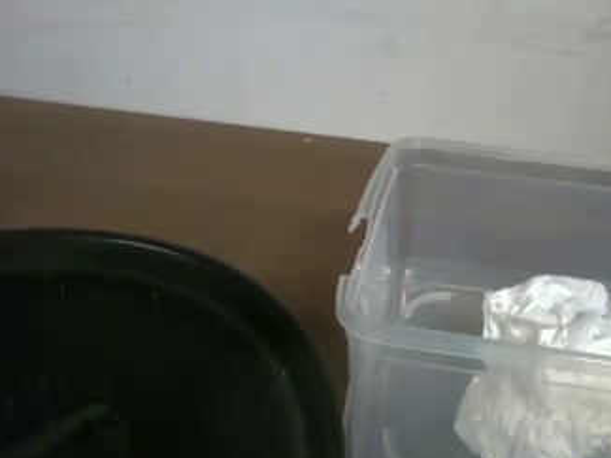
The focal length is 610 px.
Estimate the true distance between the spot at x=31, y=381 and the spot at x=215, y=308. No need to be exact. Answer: About 4 inches.
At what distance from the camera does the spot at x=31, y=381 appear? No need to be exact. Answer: About 13 inches.
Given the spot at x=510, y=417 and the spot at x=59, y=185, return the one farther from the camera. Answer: The spot at x=59, y=185.
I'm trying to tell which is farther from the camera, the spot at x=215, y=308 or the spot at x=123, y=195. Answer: The spot at x=123, y=195.
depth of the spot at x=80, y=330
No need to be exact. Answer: About 15 inches.
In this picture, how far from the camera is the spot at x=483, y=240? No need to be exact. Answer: About 15 inches.
